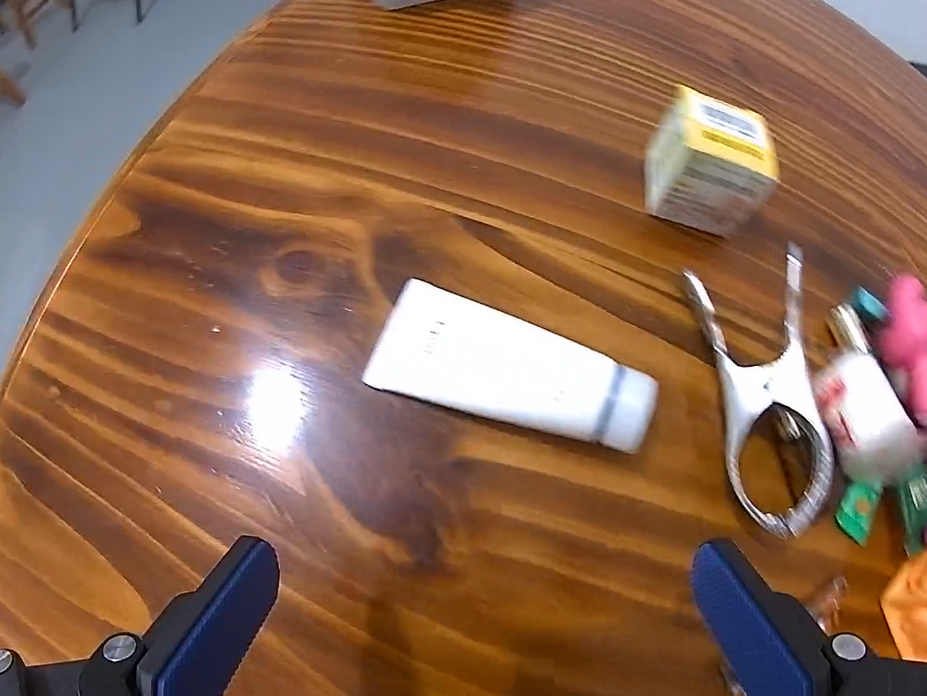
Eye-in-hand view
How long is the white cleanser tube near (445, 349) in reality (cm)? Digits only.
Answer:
11.0
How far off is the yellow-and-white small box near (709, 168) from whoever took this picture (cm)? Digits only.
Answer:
18.4
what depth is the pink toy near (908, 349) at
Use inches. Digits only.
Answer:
6.8
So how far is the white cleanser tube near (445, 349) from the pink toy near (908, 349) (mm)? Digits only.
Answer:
214
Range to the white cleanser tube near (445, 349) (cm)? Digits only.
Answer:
19.4
